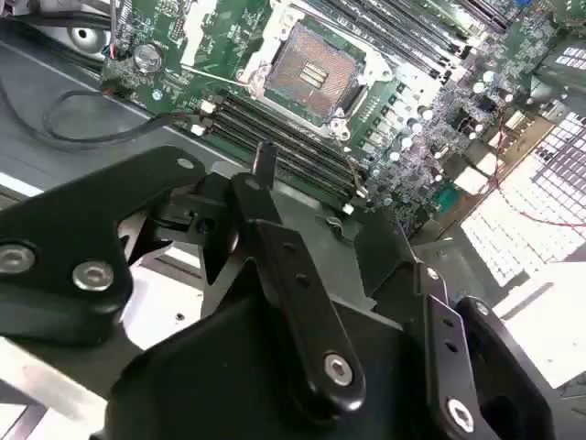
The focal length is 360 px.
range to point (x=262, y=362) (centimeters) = 6.8
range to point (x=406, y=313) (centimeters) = 10.3
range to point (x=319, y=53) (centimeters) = 28.6
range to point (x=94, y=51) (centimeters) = 28.1
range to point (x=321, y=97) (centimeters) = 30.6
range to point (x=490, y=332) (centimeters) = 10.4
